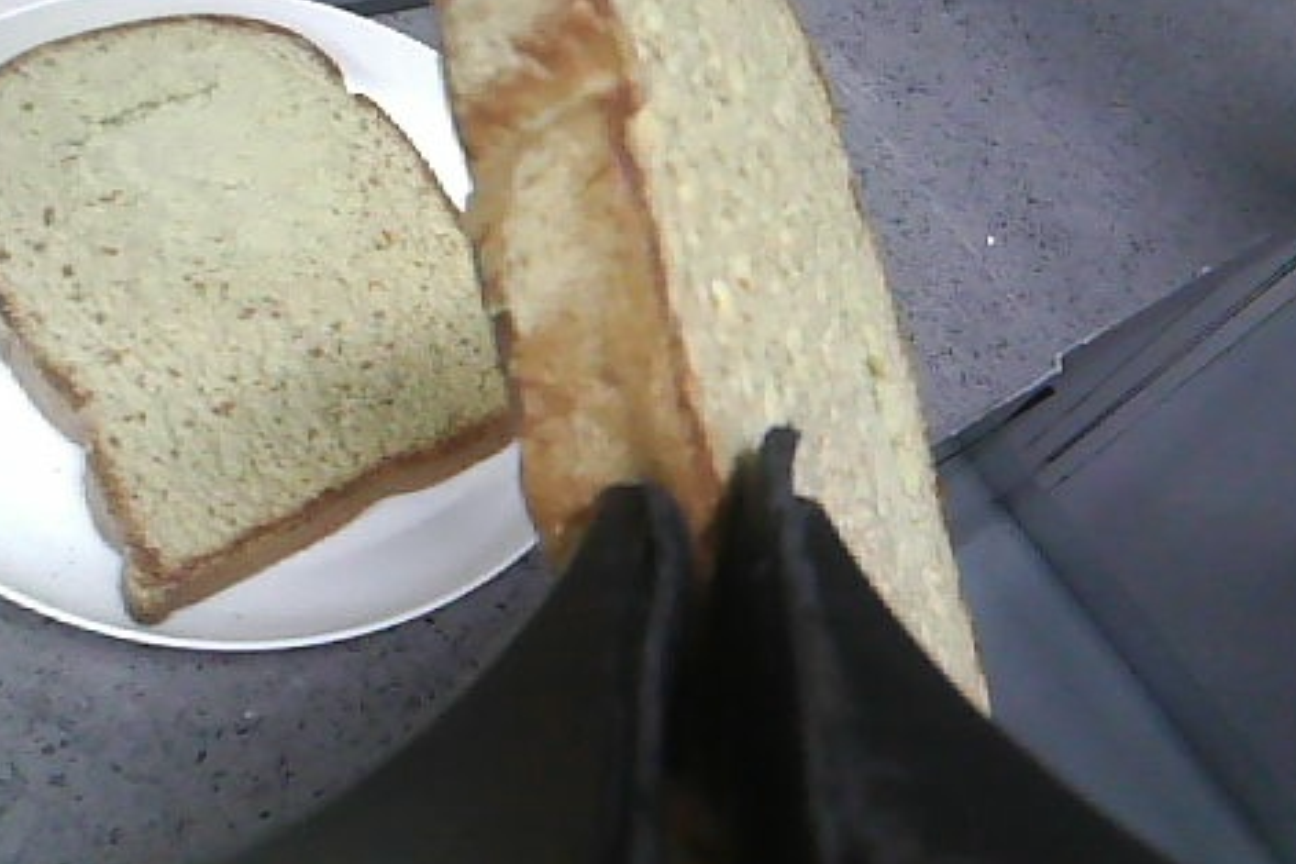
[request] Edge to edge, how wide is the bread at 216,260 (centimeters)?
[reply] 10.7 centimeters
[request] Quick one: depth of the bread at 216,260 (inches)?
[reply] 12.3 inches
